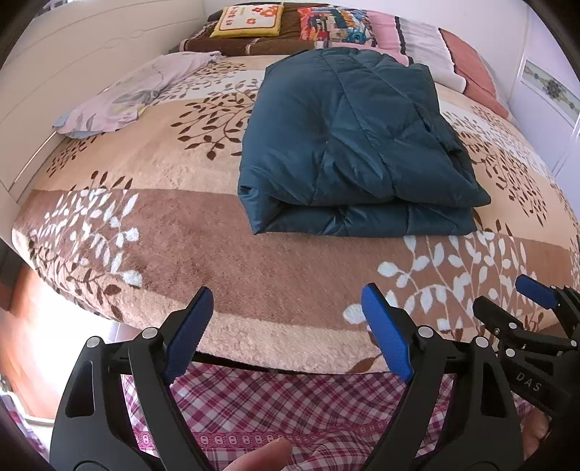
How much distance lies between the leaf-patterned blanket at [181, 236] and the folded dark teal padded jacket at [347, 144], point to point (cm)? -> roughly 19.1 cm
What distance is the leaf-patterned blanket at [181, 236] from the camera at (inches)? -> roughly 8.8 in
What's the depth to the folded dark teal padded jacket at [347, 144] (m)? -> roughly 0.162 m
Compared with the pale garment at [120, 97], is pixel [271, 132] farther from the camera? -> no
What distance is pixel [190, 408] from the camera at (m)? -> roughly 0.123 m
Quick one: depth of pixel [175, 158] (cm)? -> roughly 29.4 cm
